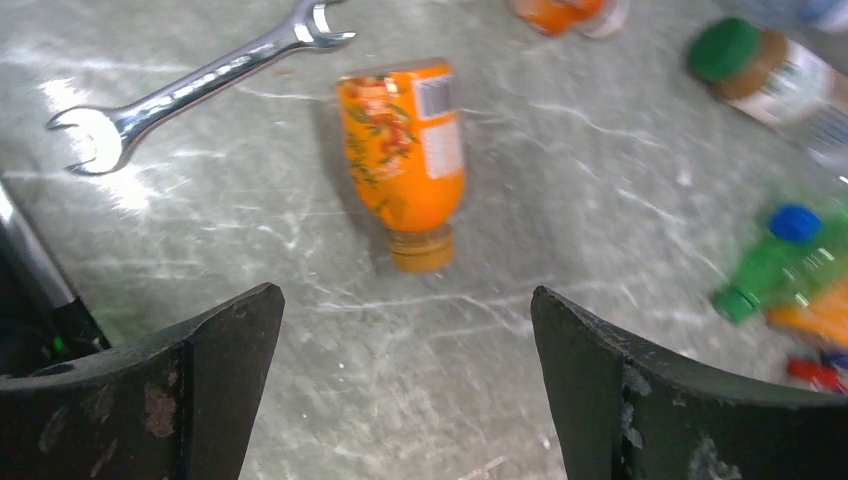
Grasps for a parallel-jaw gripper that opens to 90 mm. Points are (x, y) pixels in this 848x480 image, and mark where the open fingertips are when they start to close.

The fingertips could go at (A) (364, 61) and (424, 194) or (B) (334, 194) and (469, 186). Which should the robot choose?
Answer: B

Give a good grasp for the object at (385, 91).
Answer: [[335, 192], [469, 163]]

